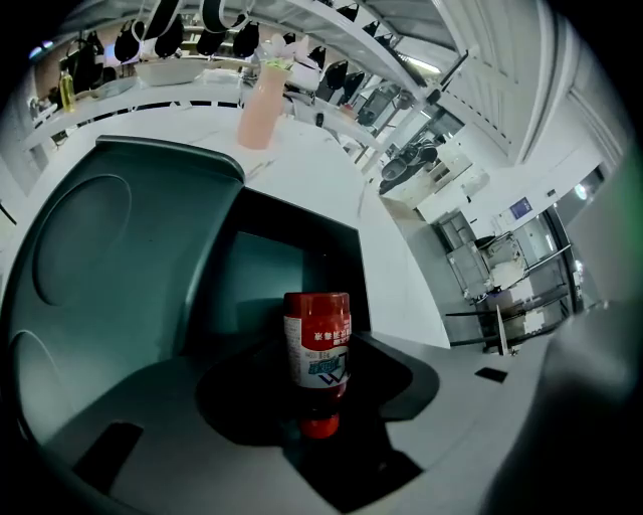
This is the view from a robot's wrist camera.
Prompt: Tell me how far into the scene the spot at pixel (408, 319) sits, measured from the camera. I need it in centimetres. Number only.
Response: 22

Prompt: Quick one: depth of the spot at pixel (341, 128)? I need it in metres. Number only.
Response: 0.64

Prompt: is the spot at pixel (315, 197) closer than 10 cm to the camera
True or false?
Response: false

